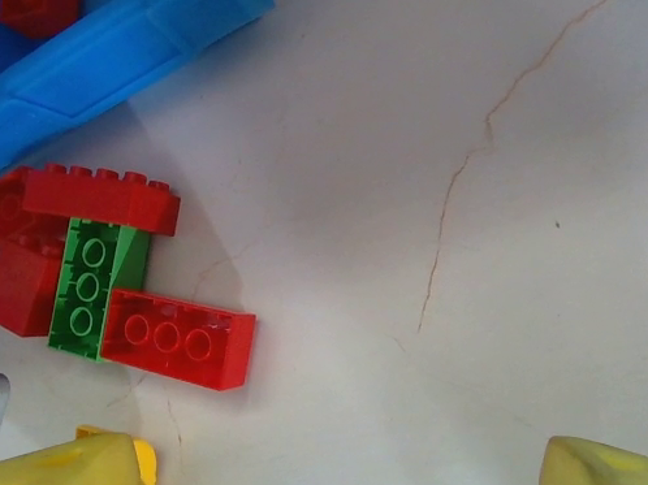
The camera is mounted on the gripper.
Scanning the photo bottom row first and moving up, which gets encountered earlier, the red lego @ (181, 340) or the green brick @ (106, 255)? Answer in JSON.
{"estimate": "the red lego"}
Cropping slivers off the image's lower edge, which object is lost sooner, the red lego @ (181, 340) or the green brick @ (106, 255)? Answer in JSON.
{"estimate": "the red lego"}
